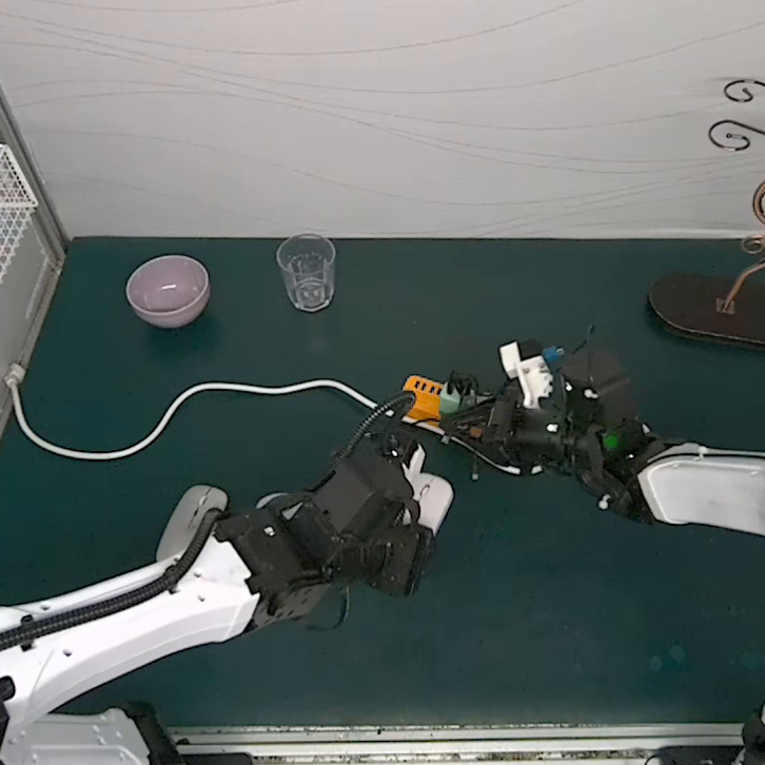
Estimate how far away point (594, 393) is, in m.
0.73
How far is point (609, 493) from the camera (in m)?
0.72
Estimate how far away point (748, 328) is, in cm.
110.2
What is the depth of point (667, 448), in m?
0.72
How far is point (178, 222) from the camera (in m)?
1.23
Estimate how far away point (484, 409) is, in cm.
85.1
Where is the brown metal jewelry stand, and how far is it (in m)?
(763, 302), 1.118 m
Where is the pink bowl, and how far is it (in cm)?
(170, 292), 113.0 cm
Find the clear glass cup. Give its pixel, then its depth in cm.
(308, 260), 116.0 cm
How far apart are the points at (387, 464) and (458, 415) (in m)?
0.23
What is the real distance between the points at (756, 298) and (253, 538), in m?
0.85
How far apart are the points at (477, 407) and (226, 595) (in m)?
0.39
